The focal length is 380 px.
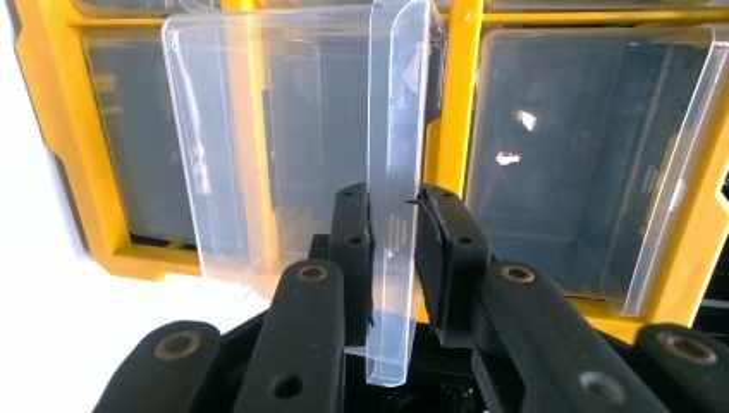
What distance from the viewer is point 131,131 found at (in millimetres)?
198

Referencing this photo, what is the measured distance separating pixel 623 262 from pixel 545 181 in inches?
1.89

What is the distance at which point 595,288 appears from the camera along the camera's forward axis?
17.5 centimetres

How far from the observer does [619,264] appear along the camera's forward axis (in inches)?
6.46

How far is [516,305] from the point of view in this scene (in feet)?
0.209

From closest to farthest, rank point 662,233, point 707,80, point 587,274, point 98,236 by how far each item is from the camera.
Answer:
point 707,80
point 662,233
point 587,274
point 98,236

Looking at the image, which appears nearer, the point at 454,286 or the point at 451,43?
the point at 454,286

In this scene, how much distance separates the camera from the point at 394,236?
9.9 cm

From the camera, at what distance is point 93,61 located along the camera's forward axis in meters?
0.186

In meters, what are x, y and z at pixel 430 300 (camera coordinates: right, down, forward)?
(0.016, 0.023, 0.090)

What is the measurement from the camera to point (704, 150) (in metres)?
0.135

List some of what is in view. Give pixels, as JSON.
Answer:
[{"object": "clear plastic drawer", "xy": [284, 147]}]

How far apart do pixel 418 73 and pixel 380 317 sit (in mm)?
65

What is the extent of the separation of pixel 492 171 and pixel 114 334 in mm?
259

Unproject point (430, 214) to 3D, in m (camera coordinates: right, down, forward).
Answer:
(0.017, 0.002, 0.093)

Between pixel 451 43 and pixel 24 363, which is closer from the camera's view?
pixel 451 43

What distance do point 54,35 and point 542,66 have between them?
219 mm

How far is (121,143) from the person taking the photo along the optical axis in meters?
0.201
